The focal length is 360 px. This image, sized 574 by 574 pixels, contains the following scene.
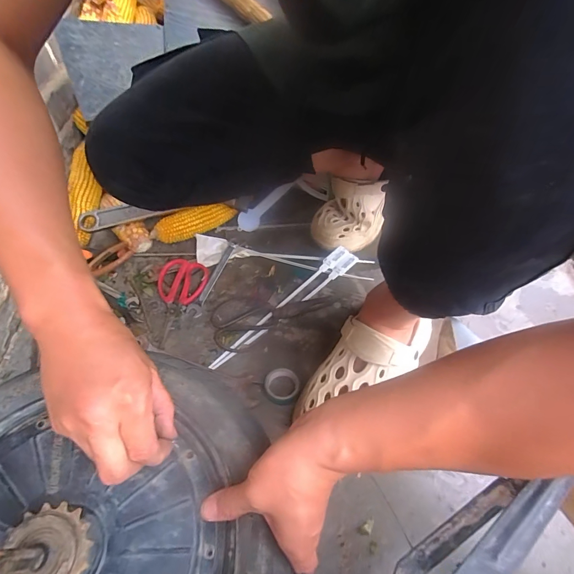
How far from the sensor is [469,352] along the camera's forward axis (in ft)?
0.782

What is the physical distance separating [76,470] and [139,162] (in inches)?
13.23

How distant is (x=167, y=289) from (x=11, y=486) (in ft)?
1.163

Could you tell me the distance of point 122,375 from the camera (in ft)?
0.849

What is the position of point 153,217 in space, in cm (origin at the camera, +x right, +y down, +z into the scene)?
(-25.2, -13.1, 68.0)

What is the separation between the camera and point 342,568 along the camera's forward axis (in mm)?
376

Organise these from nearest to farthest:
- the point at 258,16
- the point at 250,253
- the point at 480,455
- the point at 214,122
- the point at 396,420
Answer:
the point at 480,455 → the point at 396,420 → the point at 214,122 → the point at 250,253 → the point at 258,16

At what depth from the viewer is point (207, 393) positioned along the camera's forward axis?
35.6 centimetres

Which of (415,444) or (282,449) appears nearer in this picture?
(415,444)

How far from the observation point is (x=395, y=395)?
0.245 meters

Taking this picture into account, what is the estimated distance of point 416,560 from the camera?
0.964 ft

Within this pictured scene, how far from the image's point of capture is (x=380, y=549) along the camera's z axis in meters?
0.389

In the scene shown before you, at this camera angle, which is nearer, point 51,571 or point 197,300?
point 51,571

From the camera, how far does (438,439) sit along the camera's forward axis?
8.69 inches

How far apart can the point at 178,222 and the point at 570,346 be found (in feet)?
1.962

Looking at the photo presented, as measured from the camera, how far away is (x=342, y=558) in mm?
383

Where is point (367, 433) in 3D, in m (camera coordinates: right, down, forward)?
(0.054, 0.099, 0.243)

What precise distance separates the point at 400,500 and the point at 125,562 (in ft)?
0.948

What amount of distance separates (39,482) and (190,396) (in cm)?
13.6

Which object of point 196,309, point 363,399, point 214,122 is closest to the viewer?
point 363,399

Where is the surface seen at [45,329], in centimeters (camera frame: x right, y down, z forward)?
(-18.1, 3.2, 26.9)

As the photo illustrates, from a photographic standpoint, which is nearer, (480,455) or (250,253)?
(480,455)

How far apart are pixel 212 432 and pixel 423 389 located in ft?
0.662
